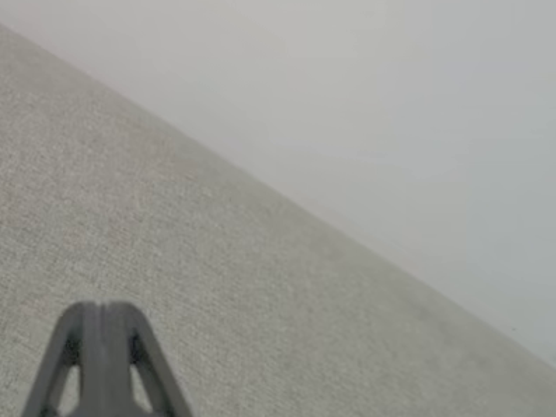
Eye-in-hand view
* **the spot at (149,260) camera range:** 31.2 cm
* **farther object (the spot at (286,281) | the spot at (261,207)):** the spot at (261,207)
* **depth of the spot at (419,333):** 44.4 cm
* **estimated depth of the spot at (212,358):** 28.7 cm
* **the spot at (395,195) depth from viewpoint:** 73.6 cm
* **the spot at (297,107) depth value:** 67.6 cm
